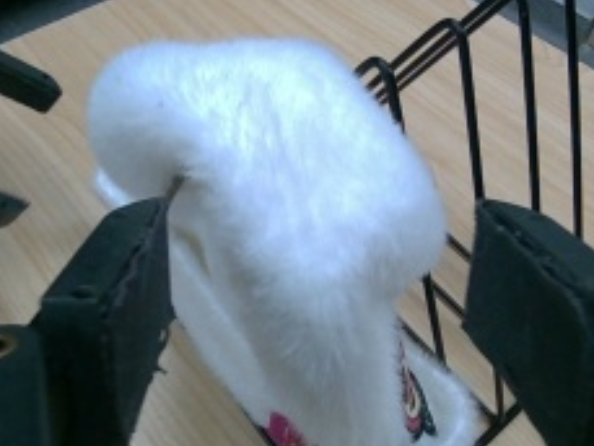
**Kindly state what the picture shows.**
The picture shows a furry white item between the dark jaws of a gripper, beside a black wire structure on a wood-like surface.

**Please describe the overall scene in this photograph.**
A fluffy white item with colourful decoration near its lower end is positioned between two dark gripper jaws. A black wire basket or rack stands on the right. The surface beneath is light brown with a wood-like grain.

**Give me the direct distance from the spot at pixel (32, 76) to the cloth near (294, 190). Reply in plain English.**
I'd say 22.0 centimetres.

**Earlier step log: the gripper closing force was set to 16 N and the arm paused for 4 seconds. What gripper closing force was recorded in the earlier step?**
The recorded gripper closing force was 16 N.

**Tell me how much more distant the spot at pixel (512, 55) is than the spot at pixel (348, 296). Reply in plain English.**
Approximately 32.1 centimetres.

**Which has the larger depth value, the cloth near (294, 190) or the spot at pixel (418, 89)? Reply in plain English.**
The spot at pixel (418, 89) is farther.

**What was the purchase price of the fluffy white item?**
The price of the item cannot be determined from the photograph.

